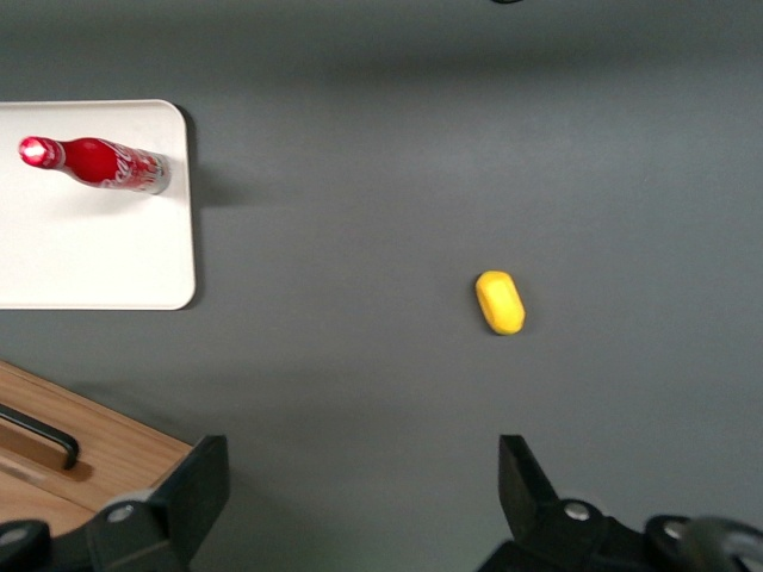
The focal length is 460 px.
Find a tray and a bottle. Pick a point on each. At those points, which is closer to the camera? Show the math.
Tray: at (84, 247), depth ≈ 60.7 cm
Bottle: at (99, 163), depth ≈ 46.6 cm
Comparison: 46.6 < 60.7
Closer to the camera: bottle
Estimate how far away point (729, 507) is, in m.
0.609
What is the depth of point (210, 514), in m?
0.125
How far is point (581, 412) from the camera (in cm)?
60.1
